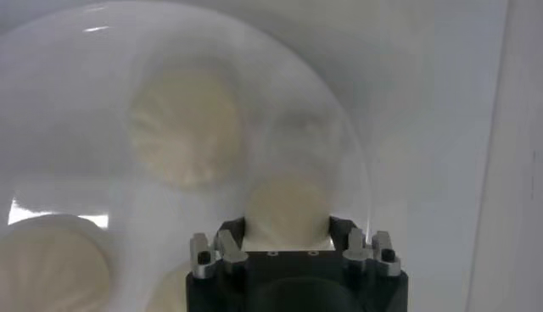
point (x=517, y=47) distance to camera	30 centimeters
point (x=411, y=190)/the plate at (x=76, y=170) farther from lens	point (x=411, y=190)
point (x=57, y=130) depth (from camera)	18 centimeters
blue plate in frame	N
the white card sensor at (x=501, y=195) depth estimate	not in this picture
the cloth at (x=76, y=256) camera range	can't see any cloth
